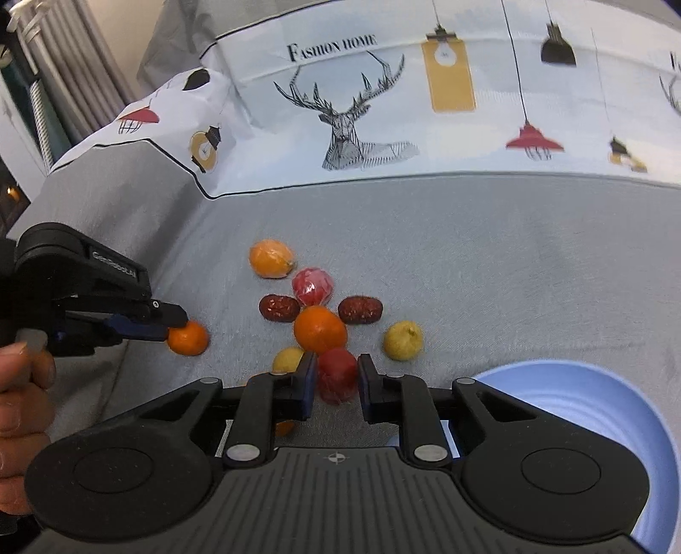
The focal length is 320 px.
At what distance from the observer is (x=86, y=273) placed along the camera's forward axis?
0.120 m

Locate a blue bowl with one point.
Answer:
[596, 426]

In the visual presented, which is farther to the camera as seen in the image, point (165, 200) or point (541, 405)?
point (165, 200)

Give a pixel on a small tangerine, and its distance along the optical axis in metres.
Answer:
[188, 338], 0.235 metres

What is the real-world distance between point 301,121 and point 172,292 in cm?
31.0

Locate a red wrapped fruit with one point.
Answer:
(337, 375)

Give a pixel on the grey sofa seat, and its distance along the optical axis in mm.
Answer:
[489,255], 239 mm

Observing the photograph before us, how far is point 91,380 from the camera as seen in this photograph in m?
0.234

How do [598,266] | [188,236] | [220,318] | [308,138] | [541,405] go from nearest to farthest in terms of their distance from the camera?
[541,405], [598,266], [220,318], [188,236], [308,138]

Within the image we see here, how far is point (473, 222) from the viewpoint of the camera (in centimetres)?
26.7

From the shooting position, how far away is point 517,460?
50mm

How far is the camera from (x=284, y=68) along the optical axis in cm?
39.1

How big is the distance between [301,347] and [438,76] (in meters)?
0.384

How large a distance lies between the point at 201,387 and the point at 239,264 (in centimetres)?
24.1

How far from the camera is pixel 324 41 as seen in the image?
0.355m

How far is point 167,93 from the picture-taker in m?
0.382

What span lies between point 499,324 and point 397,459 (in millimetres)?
176

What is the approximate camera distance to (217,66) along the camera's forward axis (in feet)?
1.333

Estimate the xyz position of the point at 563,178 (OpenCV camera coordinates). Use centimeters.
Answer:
(24.6, -11.7, 26.9)

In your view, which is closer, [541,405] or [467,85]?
[541,405]

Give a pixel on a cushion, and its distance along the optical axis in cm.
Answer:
[383,107], 38.6 cm

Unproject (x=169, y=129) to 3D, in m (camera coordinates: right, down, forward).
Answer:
(-0.223, -0.207, 0.341)
